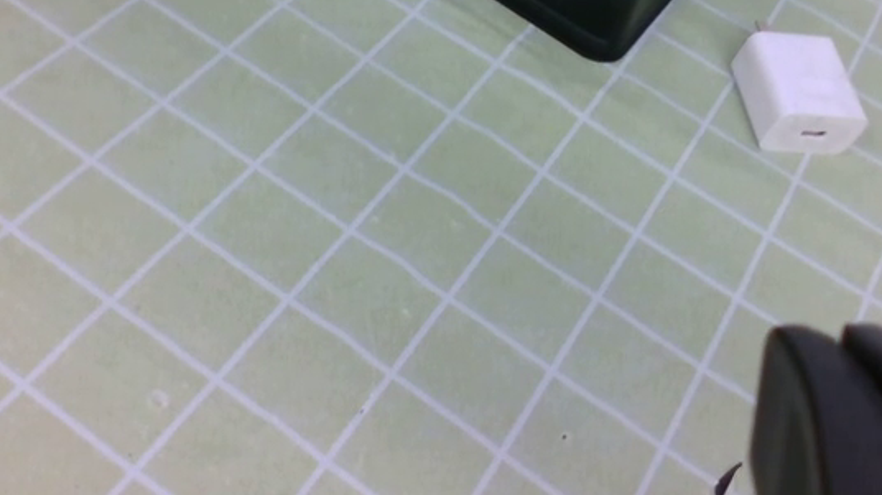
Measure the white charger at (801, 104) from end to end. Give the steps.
Real span ≈ 6.2 cm
Edges: (773, 32), (821, 153)
Span in the image = sqrt((821 - 773)^2 + (153 - 32)^2) = 130 px
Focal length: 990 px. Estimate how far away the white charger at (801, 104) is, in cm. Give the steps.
Depth = focal length * real span / span in the image = 990 * 6.2 / 130 = 47.2 cm
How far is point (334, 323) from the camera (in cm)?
37.2
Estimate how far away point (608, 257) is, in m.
0.418
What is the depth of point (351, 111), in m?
0.435
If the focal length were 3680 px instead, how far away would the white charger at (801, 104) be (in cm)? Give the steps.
Depth = focal length * real span / span in the image = 3680 * 6.2 / 130 = 175.5 cm
